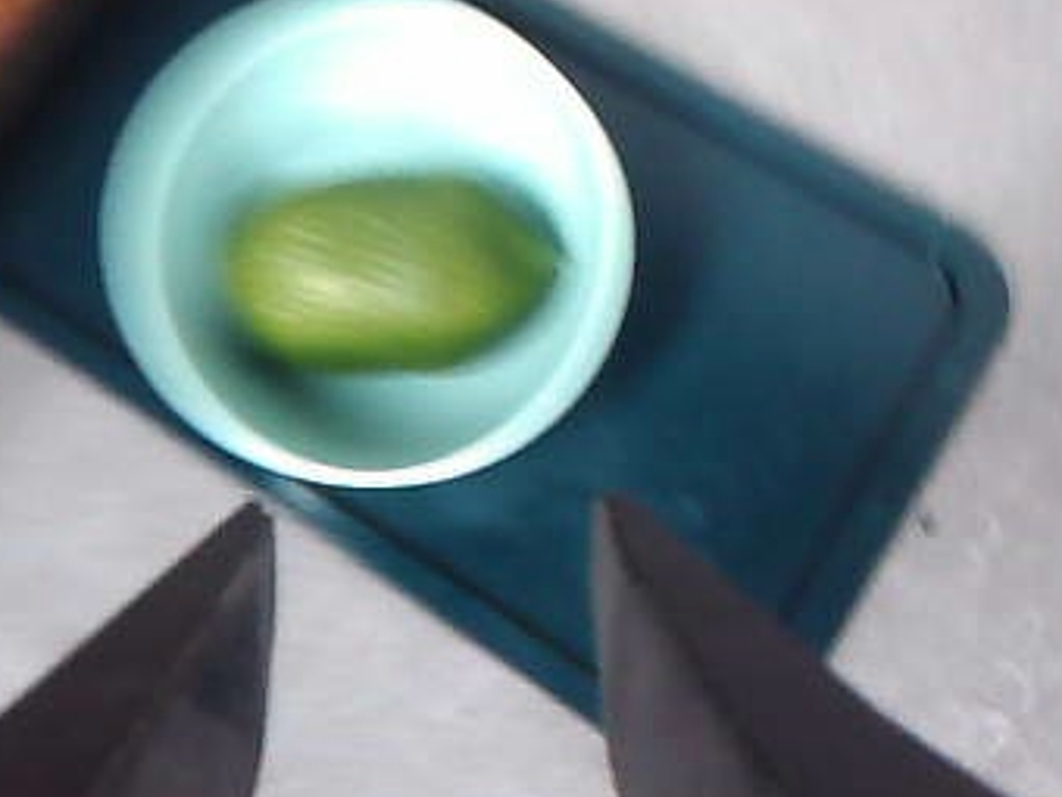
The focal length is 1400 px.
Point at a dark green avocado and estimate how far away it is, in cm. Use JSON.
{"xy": [395, 270], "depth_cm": 33.8}
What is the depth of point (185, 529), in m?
0.38
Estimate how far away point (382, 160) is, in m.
0.37
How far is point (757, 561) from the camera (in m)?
0.36
